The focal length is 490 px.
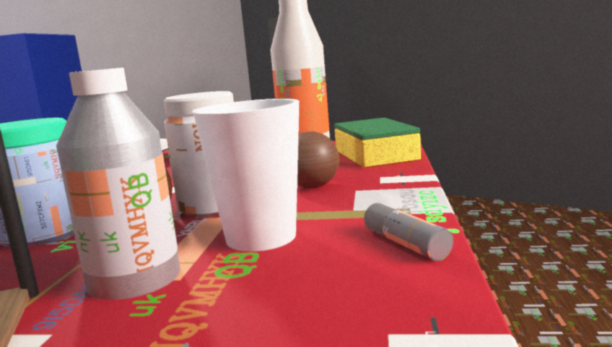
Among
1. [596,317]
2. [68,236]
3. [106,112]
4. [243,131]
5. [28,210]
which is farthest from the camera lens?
[596,317]

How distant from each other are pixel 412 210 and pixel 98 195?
240 millimetres

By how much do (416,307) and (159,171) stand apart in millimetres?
169

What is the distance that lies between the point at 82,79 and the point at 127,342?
0.145 metres

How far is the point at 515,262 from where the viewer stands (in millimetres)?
2159

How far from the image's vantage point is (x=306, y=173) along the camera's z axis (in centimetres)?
46.6

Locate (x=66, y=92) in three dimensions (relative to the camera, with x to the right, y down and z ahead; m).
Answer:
(-1.126, -0.382, 2.316)

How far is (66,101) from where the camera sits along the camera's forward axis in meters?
2.307

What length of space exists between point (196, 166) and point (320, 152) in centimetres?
11.8

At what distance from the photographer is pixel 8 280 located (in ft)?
1.100

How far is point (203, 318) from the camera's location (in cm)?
26.4

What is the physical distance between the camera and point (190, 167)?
0.413m

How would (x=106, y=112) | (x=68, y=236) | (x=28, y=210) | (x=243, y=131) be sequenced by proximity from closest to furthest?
(x=106, y=112) → (x=243, y=131) → (x=28, y=210) → (x=68, y=236)

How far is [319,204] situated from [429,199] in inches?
3.78

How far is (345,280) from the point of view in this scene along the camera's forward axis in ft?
0.962

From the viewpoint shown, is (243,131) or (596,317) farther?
(596,317)

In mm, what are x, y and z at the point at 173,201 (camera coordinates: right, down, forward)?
(-132, 28, 490)

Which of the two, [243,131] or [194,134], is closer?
[243,131]

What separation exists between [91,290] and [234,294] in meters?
0.089

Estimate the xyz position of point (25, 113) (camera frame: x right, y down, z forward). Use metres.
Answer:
(-1.222, -0.259, 2.144)

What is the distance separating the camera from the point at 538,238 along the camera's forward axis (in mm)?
2385

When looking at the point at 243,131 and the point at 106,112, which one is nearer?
the point at 106,112

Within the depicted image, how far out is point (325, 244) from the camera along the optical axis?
34.9 centimetres
